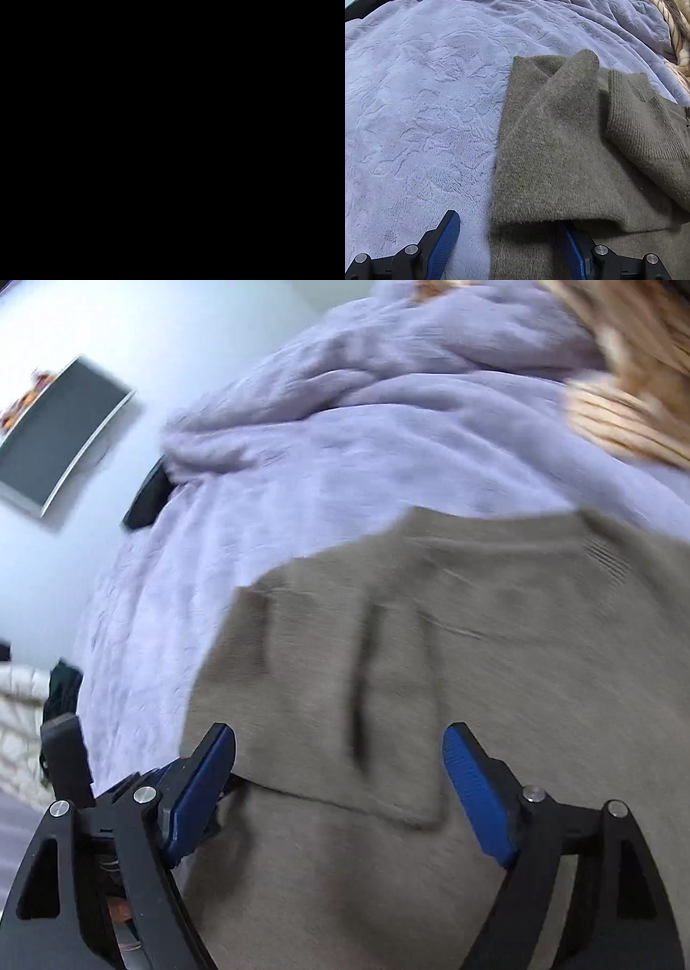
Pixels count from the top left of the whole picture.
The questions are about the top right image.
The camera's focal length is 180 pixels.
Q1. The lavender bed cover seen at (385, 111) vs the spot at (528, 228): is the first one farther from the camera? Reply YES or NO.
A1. YES

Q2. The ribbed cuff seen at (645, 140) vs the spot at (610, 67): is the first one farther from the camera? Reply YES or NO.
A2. NO

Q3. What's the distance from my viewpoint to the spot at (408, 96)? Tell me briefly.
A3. The spot at (408, 96) sits 13.6 centimetres from the camera.

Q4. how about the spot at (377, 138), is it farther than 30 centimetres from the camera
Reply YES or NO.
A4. NO

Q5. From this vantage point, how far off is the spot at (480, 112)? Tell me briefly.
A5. The depth of the spot at (480, 112) is 13.9 centimetres.

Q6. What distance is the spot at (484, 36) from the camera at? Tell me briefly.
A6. The depth of the spot at (484, 36) is 18.9 centimetres.

